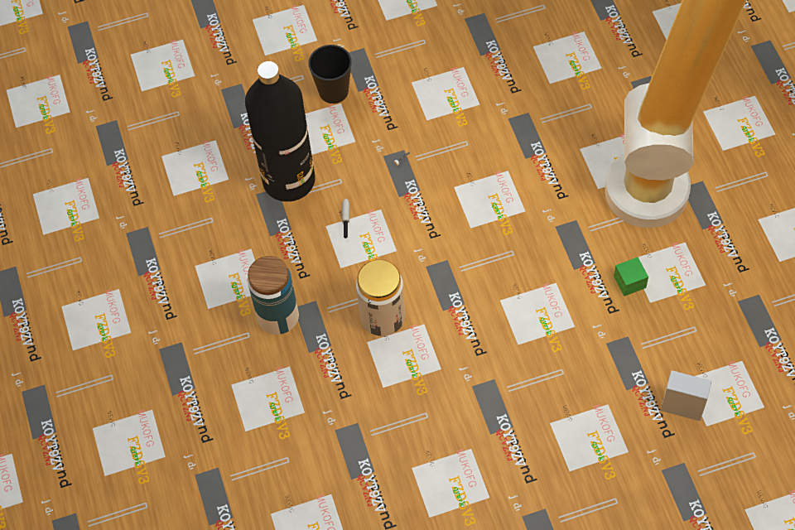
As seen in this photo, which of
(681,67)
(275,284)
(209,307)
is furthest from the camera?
(209,307)

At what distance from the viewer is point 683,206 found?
253.2 centimetres

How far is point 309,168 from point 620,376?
59.7cm

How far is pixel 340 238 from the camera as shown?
2556 mm

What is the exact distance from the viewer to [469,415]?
2.402m

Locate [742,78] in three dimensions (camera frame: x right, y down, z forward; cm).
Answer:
(58.3, -31.6, 267.2)

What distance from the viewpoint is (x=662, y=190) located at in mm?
2500

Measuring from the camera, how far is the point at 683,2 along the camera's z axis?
6.974ft

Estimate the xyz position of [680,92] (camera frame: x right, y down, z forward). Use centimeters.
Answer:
(40.2, -24.6, 224.9)

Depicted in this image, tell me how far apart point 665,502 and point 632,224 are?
46.7 cm

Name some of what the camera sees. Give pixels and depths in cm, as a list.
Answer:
- plug [345,216]: 256.0 cm
- bottle [280,135]: 241.6 cm

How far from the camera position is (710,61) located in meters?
2.186

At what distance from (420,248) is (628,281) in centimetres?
33.7

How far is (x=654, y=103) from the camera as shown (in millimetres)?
2304

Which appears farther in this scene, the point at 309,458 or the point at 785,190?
the point at 785,190

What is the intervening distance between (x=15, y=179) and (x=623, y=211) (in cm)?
100.4

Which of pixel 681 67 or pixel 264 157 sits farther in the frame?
pixel 264 157

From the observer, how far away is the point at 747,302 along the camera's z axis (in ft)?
8.116
